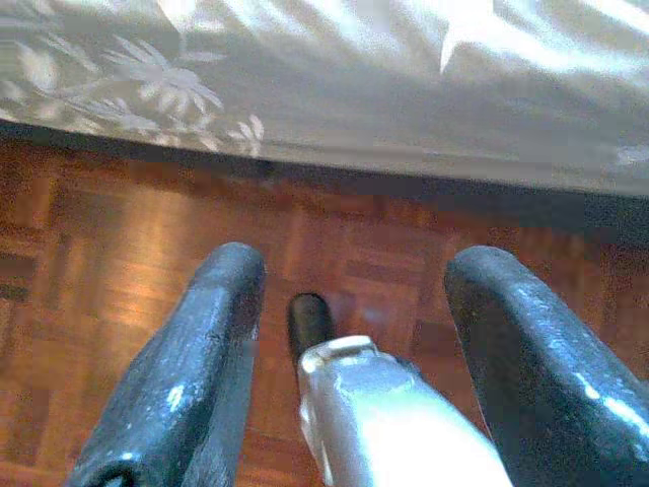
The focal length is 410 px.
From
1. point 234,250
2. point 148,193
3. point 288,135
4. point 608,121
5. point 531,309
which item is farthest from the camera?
point 148,193

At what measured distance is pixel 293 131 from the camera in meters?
0.394

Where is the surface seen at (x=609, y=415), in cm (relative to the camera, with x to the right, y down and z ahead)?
(3.8, 2.3, 5.4)

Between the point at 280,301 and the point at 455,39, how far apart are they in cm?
49.3

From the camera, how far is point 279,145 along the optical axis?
1.397 ft

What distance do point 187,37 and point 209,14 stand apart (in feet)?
0.097

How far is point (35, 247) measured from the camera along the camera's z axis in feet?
2.206

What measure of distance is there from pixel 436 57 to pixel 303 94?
0.111 metres

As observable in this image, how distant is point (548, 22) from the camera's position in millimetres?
260

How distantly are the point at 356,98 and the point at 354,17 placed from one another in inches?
2.55

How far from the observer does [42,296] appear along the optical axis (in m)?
0.665

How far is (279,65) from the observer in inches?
12.22

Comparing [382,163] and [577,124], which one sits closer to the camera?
[577,124]

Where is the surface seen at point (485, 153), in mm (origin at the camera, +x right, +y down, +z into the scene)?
(146, -83, 374)

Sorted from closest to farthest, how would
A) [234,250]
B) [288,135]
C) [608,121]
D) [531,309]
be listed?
1. [531,309]
2. [234,250]
3. [608,121]
4. [288,135]

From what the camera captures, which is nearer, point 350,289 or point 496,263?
point 496,263

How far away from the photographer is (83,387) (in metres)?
0.656

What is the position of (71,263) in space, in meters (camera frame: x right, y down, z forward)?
(-0.416, 0.031, 0.667)

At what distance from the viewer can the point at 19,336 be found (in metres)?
0.665

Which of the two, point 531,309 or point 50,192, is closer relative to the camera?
point 531,309

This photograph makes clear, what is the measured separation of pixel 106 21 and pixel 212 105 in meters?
0.101

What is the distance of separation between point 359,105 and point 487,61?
102 millimetres

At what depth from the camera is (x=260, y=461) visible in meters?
0.650
